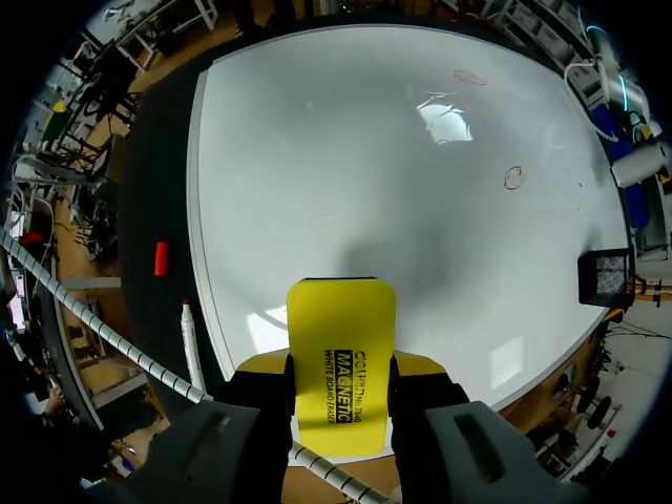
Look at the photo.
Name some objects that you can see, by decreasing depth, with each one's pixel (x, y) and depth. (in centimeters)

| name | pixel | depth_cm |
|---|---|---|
| whiteboard | [461, 173] | 18.8 |
| red marker cap | [162, 247] | 18.7 |
| white marker | [187, 322] | 18.2 |

